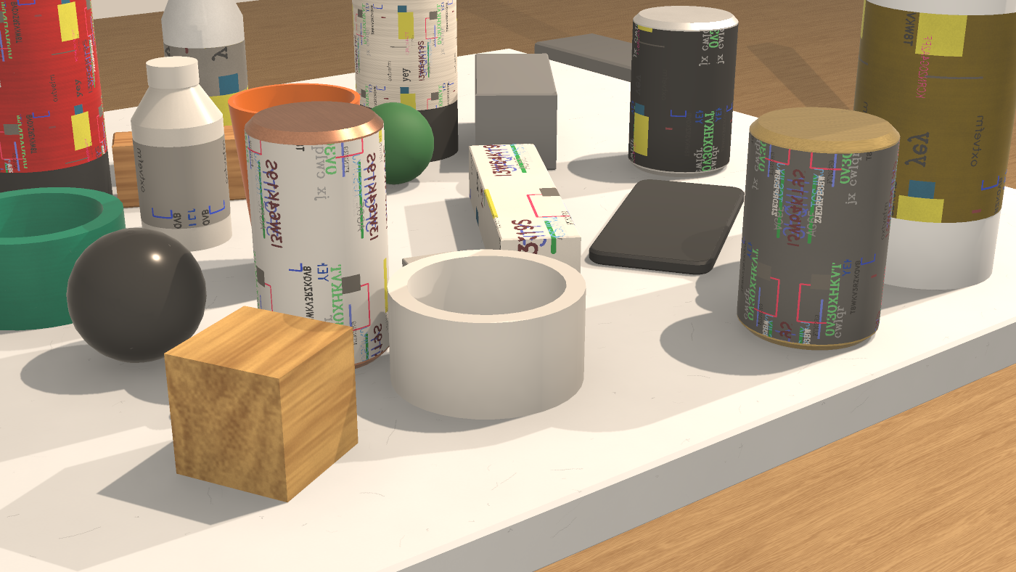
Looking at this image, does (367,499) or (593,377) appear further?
(593,377)

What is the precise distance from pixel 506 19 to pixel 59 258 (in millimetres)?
4527

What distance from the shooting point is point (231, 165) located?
0.904 m

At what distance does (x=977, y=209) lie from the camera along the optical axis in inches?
29.55

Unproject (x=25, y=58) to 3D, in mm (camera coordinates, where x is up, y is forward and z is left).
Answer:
(137, 812, 290)

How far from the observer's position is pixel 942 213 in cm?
74.7

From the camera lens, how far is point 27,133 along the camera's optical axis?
2.718 feet

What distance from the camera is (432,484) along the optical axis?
563 mm

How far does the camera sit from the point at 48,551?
1.692ft

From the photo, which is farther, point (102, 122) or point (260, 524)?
point (102, 122)

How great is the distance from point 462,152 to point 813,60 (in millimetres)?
3634

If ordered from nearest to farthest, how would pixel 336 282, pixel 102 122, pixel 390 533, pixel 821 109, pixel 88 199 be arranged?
pixel 390 533 < pixel 336 282 < pixel 821 109 < pixel 88 199 < pixel 102 122

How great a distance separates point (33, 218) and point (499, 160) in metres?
0.288

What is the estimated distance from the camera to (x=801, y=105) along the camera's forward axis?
3888mm

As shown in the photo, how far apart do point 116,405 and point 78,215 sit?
0.186 metres

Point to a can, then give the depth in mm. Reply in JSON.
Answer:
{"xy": [682, 90], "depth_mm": 936}

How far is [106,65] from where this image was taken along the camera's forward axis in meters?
4.368

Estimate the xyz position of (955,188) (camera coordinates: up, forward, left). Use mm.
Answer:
(54, 742, -246)
